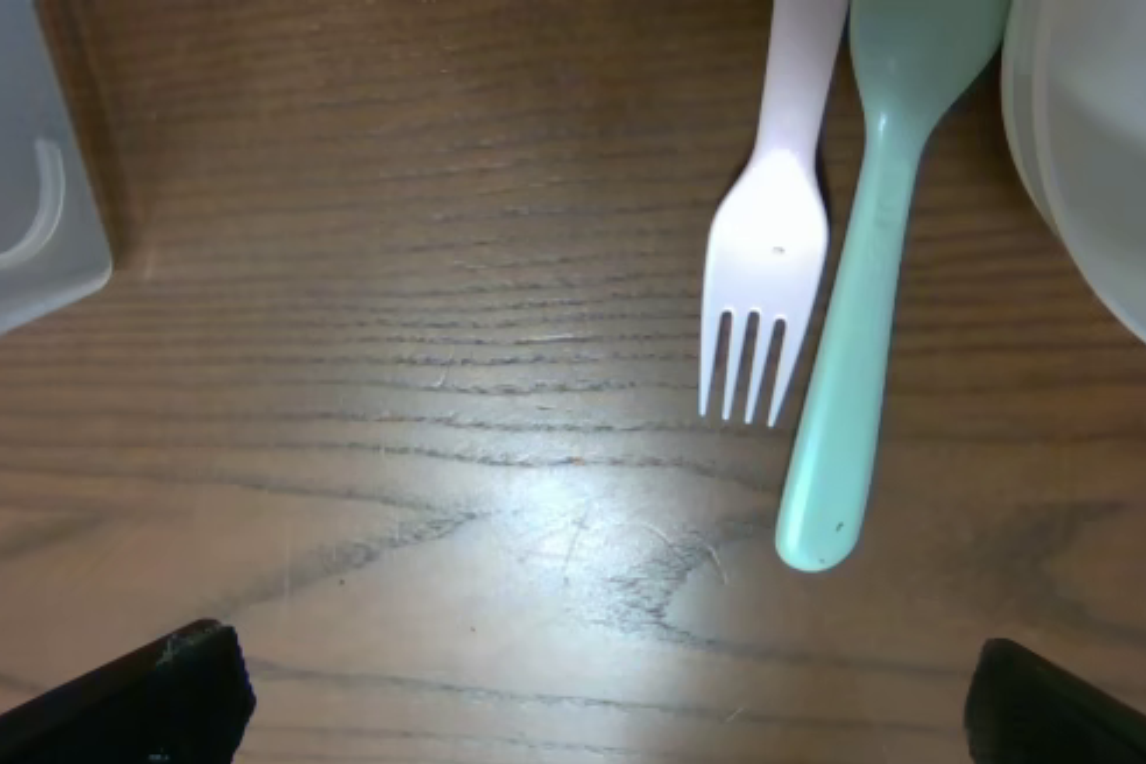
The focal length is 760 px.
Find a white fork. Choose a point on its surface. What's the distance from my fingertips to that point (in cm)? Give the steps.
Where the fingertips would meet: pixel (594, 693), depth ≈ 9.5 cm
White fork: pixel (772, 231), depth ≈ 16.1 cm
Ahead = object depth - fingertip depth = 16.1 - 9.5 = 6.6 cm
Right of the fingertips ≈ 3.8 cm
Down from the fingertips ≈ -7.4 cm
Total distance = sqrt(ahead^2 + right^2 + down^2) = sqrt(6.6^2 + 3.8^2 + (-7.4)^2) = 10.6 cm
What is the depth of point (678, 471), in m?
0.192
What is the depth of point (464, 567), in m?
0.209
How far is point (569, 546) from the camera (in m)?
0.203
